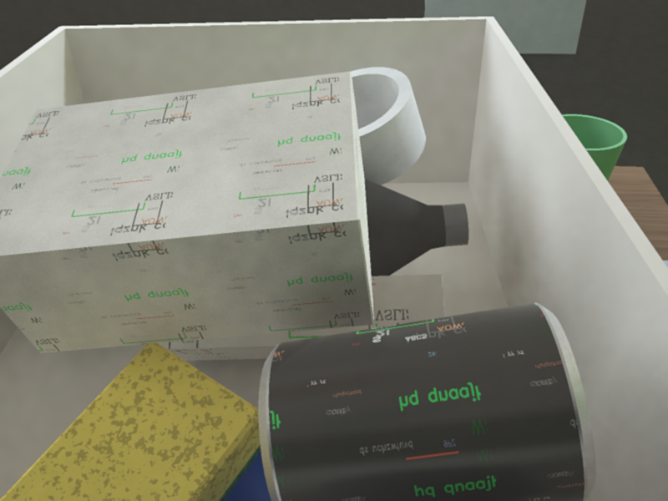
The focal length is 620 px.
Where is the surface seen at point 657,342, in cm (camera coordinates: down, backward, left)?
(3.7, -24.6, -12.9)

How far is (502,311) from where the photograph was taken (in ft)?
0.755

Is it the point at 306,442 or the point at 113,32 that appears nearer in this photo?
the point at 306,442

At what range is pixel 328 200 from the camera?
0.239 m

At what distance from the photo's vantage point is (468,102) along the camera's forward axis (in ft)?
1.968

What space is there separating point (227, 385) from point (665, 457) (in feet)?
0.909

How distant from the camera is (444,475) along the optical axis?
0.664ft

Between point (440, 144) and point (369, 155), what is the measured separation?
199mm

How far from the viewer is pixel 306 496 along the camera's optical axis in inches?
8.23

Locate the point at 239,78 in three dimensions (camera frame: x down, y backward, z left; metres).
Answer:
(-0.165, -0.591, 0.091)

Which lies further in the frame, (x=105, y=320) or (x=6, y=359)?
(x=6, y=359)

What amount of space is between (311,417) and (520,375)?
0.071 m

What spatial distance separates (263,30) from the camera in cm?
56.4

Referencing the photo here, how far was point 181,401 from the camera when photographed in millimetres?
272

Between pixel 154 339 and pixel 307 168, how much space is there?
11.0 cm

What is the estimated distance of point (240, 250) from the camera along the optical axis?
0.794ft

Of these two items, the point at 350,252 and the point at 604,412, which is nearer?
the point at 350,252
